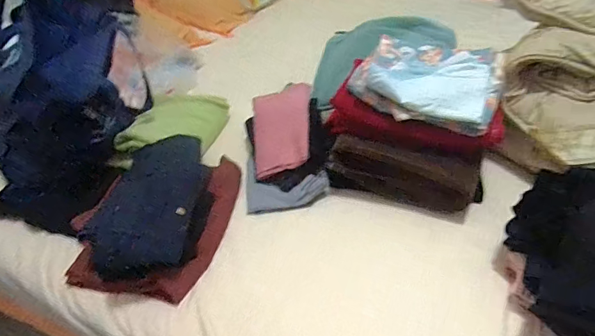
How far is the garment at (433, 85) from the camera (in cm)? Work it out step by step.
Opposite edges: (352, 72), (499, 103)
True size ≈ 25.2 cm
Size in the image = √((499 − 352)² + (103 − 72)²) = 150 px
Focal length ≈ 400 px
Depth = focal length × true size / size in the image = 400 × 25.2 / 150 = 67.2 cm
